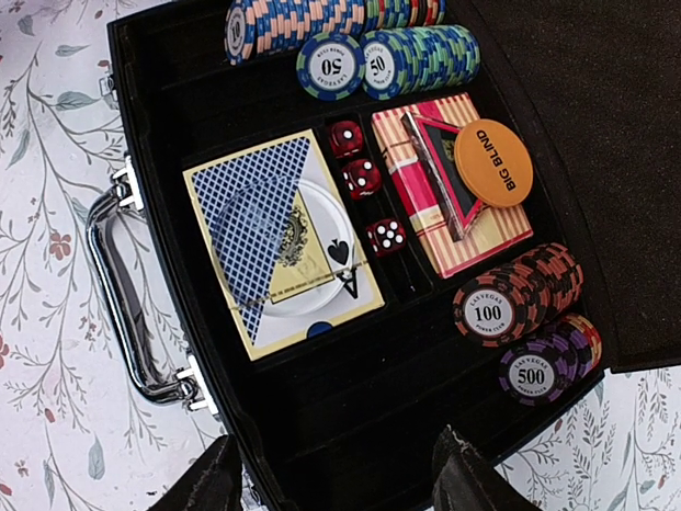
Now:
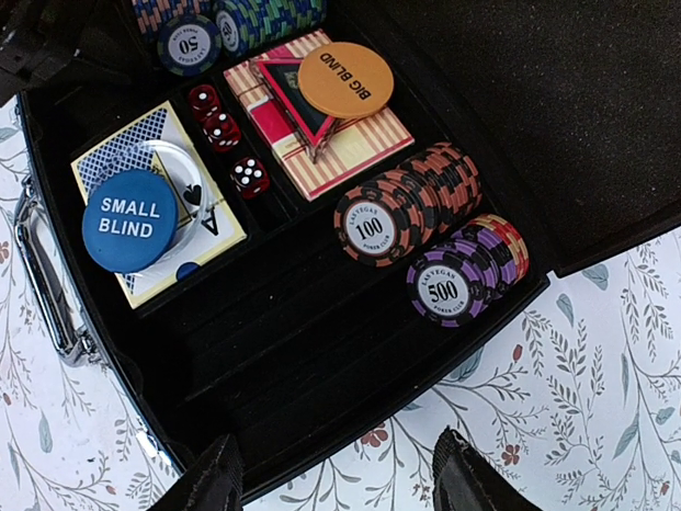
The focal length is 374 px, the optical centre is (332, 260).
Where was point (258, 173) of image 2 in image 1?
[399, 239]
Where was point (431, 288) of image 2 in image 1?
[521, 372]
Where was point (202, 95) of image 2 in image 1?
[347, 134]
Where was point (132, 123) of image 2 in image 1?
[266, 144]
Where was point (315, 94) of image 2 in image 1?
[470, 174]
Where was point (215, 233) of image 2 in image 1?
[354, 295]
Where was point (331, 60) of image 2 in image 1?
[486, 140]
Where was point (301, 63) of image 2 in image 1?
[457, 133]
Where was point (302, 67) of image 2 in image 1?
[459, 139]
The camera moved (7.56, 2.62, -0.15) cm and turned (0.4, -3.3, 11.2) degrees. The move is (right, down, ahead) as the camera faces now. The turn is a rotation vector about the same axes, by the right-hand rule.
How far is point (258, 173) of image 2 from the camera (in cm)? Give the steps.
Match in image 1: (399, 239)
Lens distortion: small
Without the rotation = (399, 239) rotated by (-0.4, 3.3, -11.2) degrees = (416, 227)
Parallax in x = 416 - 258 = 158 px
Pixels from centre = 416 - 332 = 84 px
Depth = (focal length * move right - pixels from centre * move ahead) / parallax = (374 * 7.56 - 84 * (-0.15)) / 158 = (2827.44 - (-12.6)) / 158 = 2840.04 / 158 = 18.0 cm
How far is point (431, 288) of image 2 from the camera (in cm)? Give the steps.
Match in image 1: (521, 372)
Lens distortion: too large to triangulate
Estimated depth ~ 17.4 cm
